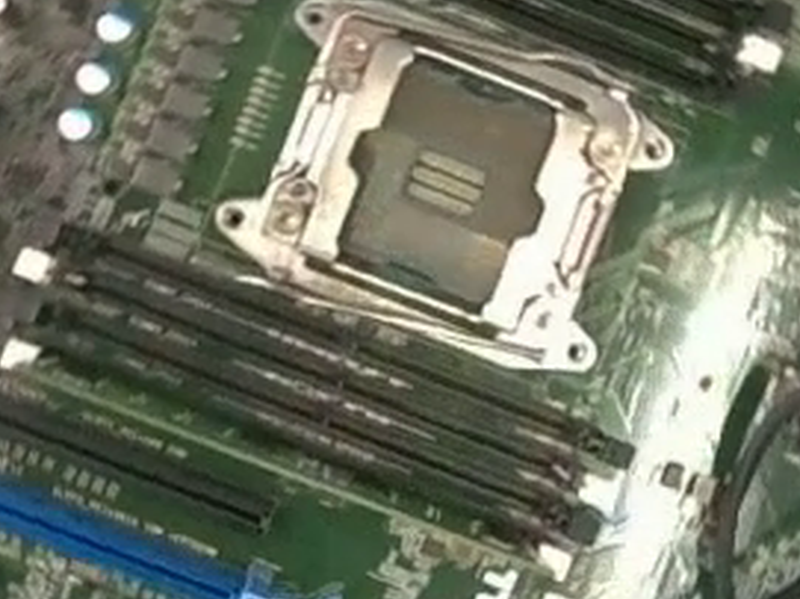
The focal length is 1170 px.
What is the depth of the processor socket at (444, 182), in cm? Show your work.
Real size ≈ 7.5 cm
Opposite edges: (397, 323), (490, 46)
Apparent size = √((490 - 397)² + (323 - 46)²) = 292 px
Distance from the camera = focal length · real size / apparent size = 1170 · 7.5 / 292 = 30.1 cm
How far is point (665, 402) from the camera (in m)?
0.302
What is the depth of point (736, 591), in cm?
30.1
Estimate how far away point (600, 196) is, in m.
0.299
